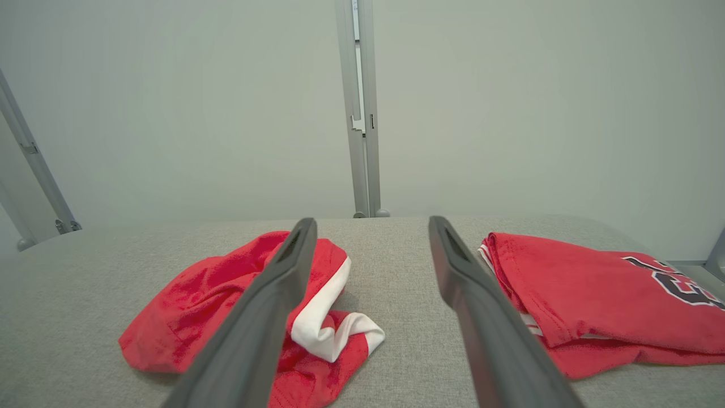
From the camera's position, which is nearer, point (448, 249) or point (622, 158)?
point (448, 249)

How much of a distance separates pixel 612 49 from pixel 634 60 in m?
0.056

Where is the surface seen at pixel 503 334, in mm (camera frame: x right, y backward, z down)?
(32, -63, 30)

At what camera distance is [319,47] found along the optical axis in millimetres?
638

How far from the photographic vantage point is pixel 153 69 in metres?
0.693

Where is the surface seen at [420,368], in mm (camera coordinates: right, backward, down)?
(47, -226, 135)

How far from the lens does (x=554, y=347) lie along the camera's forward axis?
8.59 inches

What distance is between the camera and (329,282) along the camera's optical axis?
0.233 metres

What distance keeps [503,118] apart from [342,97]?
0.385m

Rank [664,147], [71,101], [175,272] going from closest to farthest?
[175,272]
[664,147]
[71,101]

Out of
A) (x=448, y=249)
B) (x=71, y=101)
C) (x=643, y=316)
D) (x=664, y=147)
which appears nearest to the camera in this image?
(x=448, y=249)

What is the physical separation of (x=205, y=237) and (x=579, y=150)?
830 millimetres

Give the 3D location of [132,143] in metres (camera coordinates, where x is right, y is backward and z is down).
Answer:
(-0.660, -0.781, -0.173)

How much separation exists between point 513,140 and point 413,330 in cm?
59.1

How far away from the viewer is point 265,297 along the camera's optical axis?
0.075 meters

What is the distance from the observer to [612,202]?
0.707 m

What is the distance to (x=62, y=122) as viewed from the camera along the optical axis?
30.51 inches

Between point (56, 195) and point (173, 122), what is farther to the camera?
point (56, 195)

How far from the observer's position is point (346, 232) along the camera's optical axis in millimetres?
440

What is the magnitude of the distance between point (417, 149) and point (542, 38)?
354 mm

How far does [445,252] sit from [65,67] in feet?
3.628

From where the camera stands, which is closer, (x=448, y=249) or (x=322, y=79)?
(x=448, y=249)

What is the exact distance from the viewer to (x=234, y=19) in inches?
24.87
